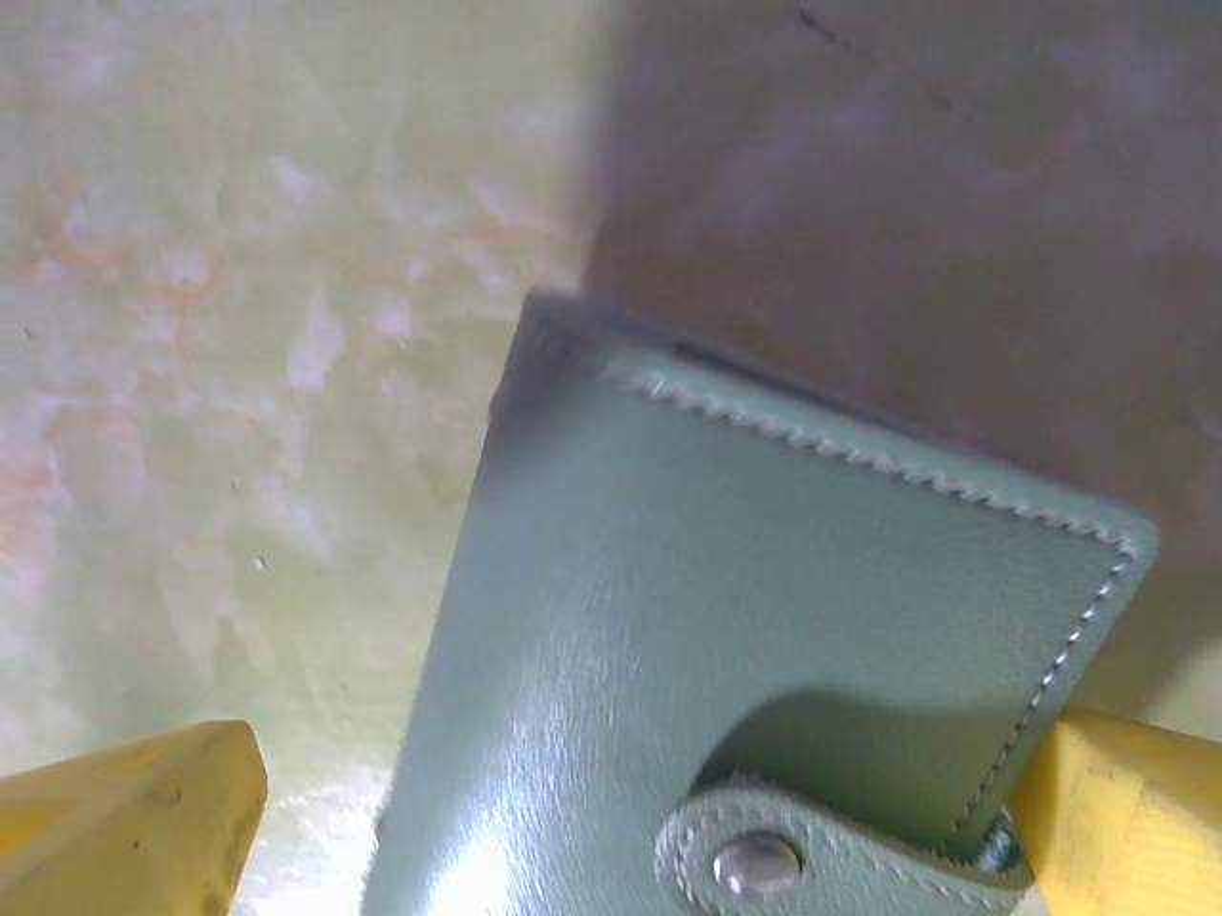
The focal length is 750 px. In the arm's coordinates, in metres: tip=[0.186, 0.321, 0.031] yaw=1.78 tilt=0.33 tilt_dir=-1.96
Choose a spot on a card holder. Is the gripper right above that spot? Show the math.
Card holder: at (764, 632)
Where the gripper would land: (630, 750)
Gap right in the image ≈ 0.016 m
Gap up in the image ≈ 0.024 m
Image right, in the arm's axes = (cos(yaw), sin(yaw)) = (cos(1.78), sin(1.78)) = (-0.208, 0.978)
Image up, in the arm's axes = (-sin(yaw), cos(yaw)) = (-0.978, -0.208)
Move = gap right · image right + gap up · image up = 0.016 · (-0.208, 0.978) + 0.024 · (-0.978, -0.208) = (-0.027, 0.011) m
Goal = tip + move = (0.186, 0.321) + (-0.027, 0.011) = (0.159, 0.332) m
Distance to move = √((-0.027)² + 0.011²) = 0.029 m
Lined up (within 0.02 m)? 0.029 ≥ 0.02, so no
